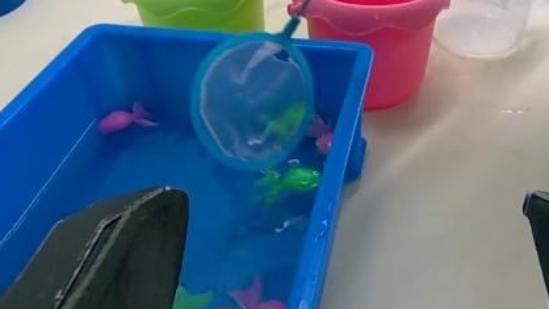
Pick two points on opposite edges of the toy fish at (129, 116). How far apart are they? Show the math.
Real size ≈ 3.4 cm
Edges: (99, 121), (147, 114)
Size in pixels = sqrt((147 - 99)^2 + (121 - 114)^2) = 49 px
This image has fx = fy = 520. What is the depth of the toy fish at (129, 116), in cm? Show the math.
Depth = focal length * real size / size in pixels = 520 * 3.4 / 49 = 36.1 cm
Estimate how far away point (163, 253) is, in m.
0.085
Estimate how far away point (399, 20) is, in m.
0.361
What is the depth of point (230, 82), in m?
0.290
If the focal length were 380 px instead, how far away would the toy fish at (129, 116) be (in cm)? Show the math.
Depth = focal length * real size / size in pixels = 380 * 3.4 / 49 = 26.4 cm
